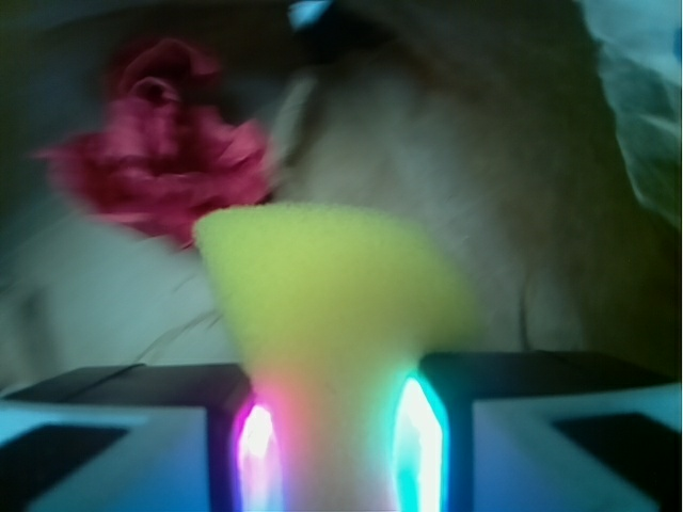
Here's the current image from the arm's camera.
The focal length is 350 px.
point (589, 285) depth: 5.2 inches
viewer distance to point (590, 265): 5.3 inches
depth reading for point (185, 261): 4.9 inches
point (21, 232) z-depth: 4.7 inches
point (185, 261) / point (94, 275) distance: 1.3 inches
